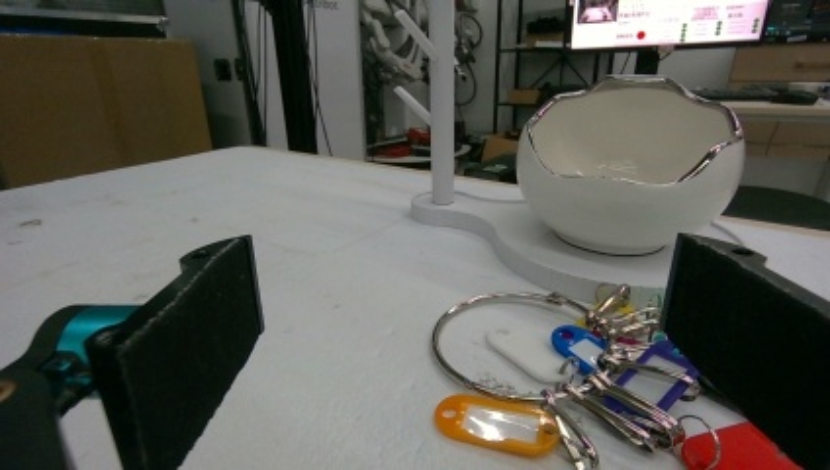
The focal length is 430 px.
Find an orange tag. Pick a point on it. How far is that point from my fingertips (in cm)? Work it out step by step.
Where the fingertips would meet: pixel (447, 267), depth ≈ 11.2 cm
Orange tag: pixel (498, 423), depth ≈ 16.3 cm
Forward = object depth - fingertip depth = 16.3 - 11.2 = 5.1 cm
Right of the fingertips ≈ 2.4 cm
Down from the fingertips ≈ 6.4 cm
Distance = sqrt(forward^2 + right^2 + down^2) = sqrt(5.1^2 + 2.4^2 + 6.4^2) = 8.5 cm
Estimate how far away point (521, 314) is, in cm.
23.7
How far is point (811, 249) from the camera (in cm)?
30.1
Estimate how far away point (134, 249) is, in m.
0.335
